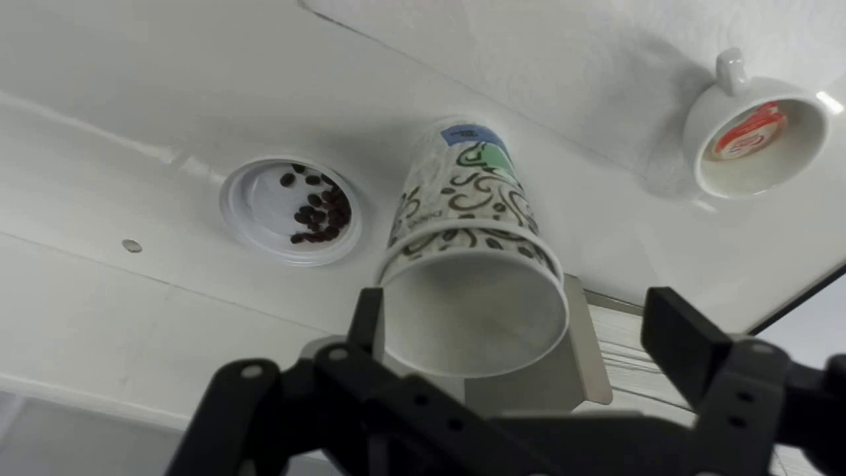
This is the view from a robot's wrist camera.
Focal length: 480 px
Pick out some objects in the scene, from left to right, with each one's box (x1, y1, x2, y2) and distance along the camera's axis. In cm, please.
white plastic lid: [219, 155, 362, 266]; 33.9 cm
patterned paper cup: [377, 118, 568, 377]; 21.0 cm
white ceramic mug: [683, 48, 829, 198]; 25.2 cm
red creamer pod: [707, 101, 788, 161]; 25.1 cm

